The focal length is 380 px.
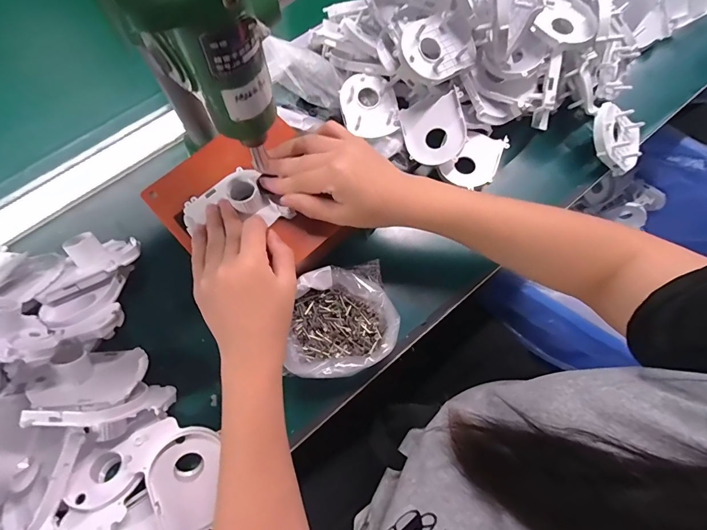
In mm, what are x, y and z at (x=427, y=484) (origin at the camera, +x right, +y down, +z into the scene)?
(59, 175, 301)

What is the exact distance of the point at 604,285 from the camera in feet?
1.099

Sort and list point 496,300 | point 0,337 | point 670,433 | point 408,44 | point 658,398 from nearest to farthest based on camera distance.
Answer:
point 670,433
point 658,398
point 0,337
point 408,44
point 496,300

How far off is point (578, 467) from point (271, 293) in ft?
0.728

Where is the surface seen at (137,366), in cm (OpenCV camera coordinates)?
(-19.9, 9.4, 34.7)

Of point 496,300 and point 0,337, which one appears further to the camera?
point 496,300

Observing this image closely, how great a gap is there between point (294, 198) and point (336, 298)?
0.346ft

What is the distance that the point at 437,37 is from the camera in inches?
15.50

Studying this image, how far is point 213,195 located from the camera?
0.343 meters

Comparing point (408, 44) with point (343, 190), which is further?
point (408, 44)

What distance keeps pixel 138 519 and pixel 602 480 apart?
1.111 feet

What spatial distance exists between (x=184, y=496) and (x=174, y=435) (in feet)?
0.168

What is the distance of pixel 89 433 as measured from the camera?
0.307 meters

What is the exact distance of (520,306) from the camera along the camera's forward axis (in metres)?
0.615

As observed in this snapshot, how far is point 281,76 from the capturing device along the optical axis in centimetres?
45.7

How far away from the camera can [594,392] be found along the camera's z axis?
0.257 m

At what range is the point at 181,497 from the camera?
0.312 metres

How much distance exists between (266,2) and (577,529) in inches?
13.25

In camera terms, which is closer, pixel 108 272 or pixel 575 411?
pixel 575 411

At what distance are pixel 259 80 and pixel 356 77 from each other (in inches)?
9.67

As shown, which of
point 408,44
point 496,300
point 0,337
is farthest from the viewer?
point 496,300

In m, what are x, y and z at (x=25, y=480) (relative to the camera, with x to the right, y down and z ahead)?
(-0.260, 0.170, 0.298)

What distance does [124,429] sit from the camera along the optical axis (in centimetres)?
32.5
